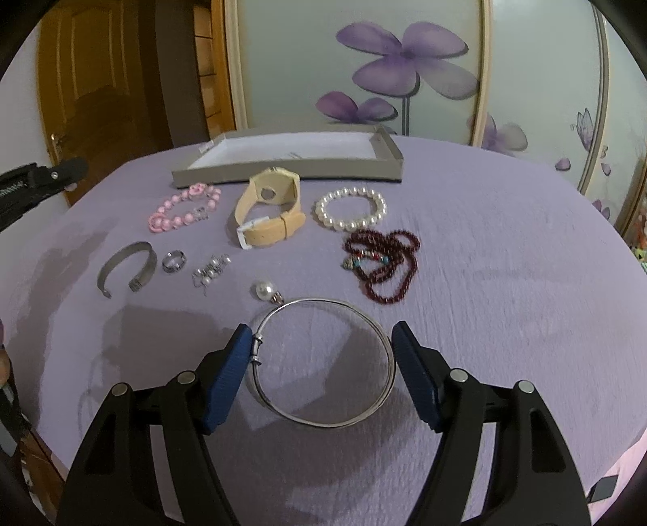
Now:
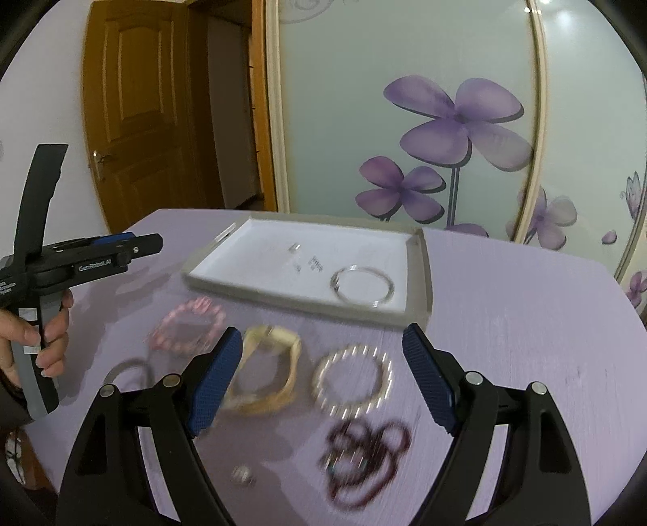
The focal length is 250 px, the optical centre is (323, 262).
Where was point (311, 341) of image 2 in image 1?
[306, 191]
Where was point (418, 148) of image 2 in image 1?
[369, 82]
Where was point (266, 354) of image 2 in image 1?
[269, 200]
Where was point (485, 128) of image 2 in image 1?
[431, 63]
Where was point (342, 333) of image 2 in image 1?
[331, 184]
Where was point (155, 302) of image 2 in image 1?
[146, 206]
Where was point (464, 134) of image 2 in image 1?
[412, 69]
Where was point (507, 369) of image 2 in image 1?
[479, 205]
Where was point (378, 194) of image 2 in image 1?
hidden
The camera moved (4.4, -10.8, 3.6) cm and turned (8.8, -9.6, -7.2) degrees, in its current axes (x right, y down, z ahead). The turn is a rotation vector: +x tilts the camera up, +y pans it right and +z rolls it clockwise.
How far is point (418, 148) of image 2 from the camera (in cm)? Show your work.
Match in image 1: (369, 82)
Lens distortion: too large to triangulate
Depth by eye ≈ 62.0 cm
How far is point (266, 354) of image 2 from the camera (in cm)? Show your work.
Match in image 1: (269, 200)
Lens distortion: small
Corrected for the turn = (269, 200) rotated by (-8.8, 9.6, 7.2) degrees = (318, 237)
Disparity in y = 237 - 354 = -117 px
Pixels from centre = 237 - 262 = -25 px
Depth = (focal length · move down - pixels from centre · move ahead) / disparity = (250 · (-10.8) - (-25) · 3.6) / (-117) = (-2700 - (-90)) / (-117) = -2610 / (-117) = 22.3 cm
